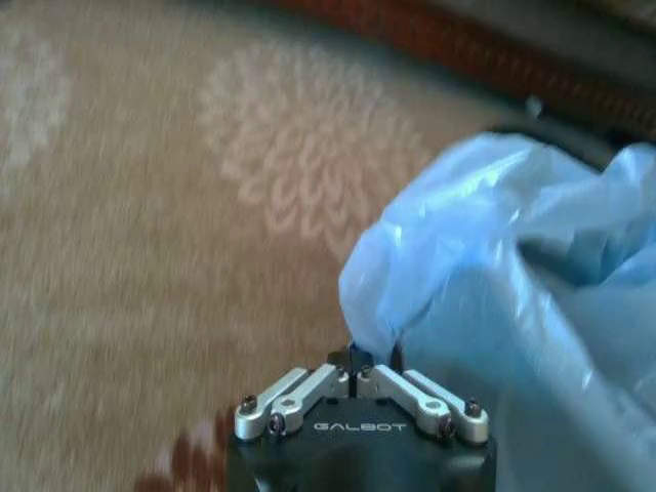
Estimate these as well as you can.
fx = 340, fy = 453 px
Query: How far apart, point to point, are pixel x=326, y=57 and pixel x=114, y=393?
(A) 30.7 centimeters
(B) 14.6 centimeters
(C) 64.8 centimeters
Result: (C)
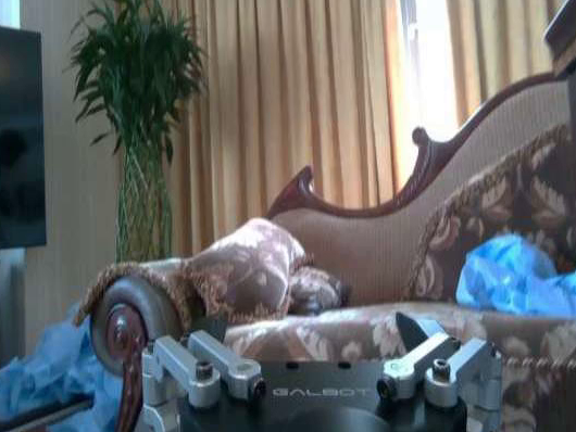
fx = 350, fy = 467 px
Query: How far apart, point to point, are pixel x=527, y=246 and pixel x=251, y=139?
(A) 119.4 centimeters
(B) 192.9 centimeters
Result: (B)
